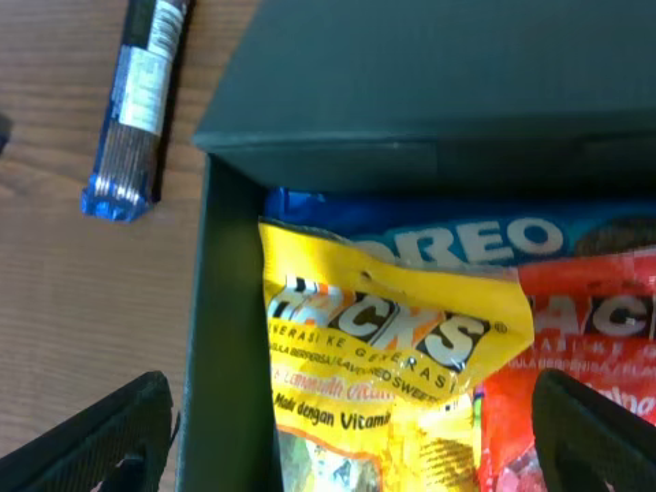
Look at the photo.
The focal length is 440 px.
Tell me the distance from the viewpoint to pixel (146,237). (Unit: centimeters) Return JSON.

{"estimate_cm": 24.8}

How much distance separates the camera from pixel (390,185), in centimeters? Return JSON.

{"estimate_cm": 16.6}

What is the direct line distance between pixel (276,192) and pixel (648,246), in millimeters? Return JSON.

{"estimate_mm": 133}

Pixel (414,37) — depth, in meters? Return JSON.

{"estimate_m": 0.156}

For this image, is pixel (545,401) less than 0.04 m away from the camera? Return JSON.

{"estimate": false}

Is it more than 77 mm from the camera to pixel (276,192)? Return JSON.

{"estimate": true}

